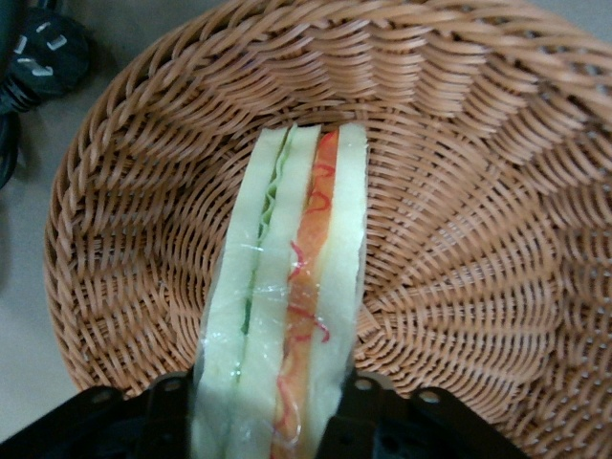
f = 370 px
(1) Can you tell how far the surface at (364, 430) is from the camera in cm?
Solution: 8.8 centimeters
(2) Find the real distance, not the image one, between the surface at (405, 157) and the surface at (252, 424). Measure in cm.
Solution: 12.8 centimeters
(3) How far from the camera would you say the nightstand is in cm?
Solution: The camera can't see the nightstand from here.
